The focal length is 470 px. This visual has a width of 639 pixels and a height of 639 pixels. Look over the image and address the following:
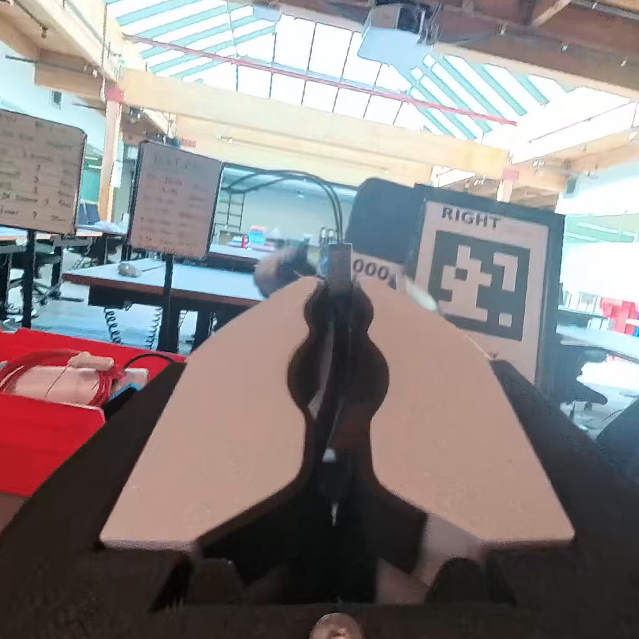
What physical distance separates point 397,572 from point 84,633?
0.050 m

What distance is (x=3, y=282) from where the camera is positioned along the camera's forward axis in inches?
158.97

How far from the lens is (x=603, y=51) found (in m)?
4.172

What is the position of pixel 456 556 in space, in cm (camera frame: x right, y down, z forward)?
(1.9, 3.2, 6.3)

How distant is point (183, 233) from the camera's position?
155.0cm

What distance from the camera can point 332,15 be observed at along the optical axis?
12.989 ft

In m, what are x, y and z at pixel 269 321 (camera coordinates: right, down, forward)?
(-0.011, 0.000, 0.108)

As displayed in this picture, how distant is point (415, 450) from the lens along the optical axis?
0.247ft

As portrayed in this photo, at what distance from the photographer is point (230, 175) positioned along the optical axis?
16.381ft

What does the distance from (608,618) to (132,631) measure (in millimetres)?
53

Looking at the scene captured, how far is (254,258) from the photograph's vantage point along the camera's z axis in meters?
2.986

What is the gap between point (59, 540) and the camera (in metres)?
0.065

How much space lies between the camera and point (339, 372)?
0.409ft

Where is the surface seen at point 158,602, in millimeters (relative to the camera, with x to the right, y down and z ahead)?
(-19, 34, 58)
